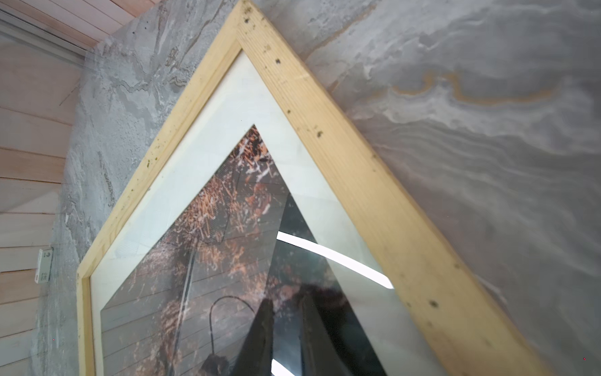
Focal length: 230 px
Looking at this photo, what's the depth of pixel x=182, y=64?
That's 20.3 centimetres.

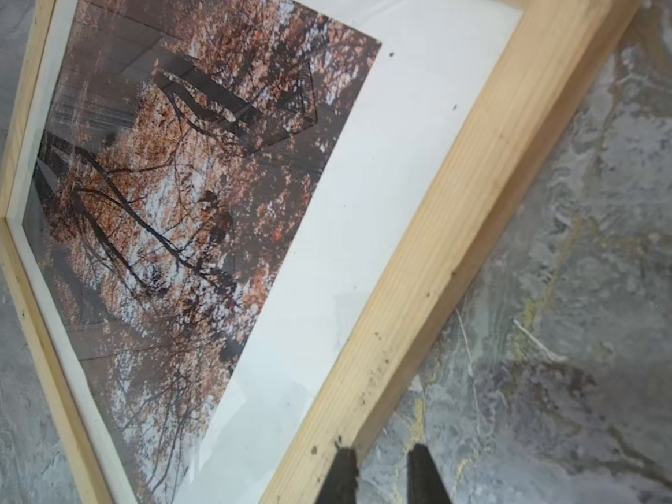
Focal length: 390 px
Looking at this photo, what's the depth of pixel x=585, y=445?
That's 10.0 centimetres.

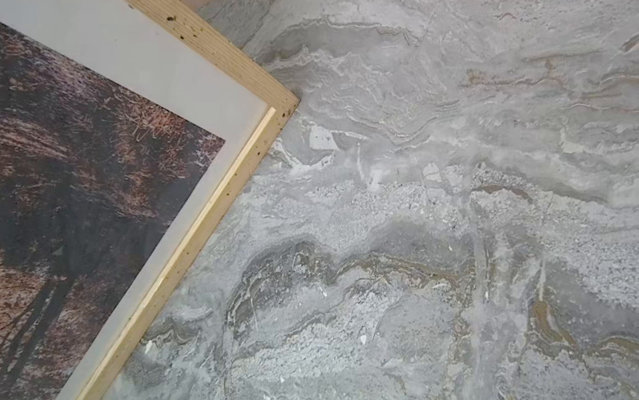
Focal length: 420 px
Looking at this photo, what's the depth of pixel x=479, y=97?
That's 29.1 centimetres.

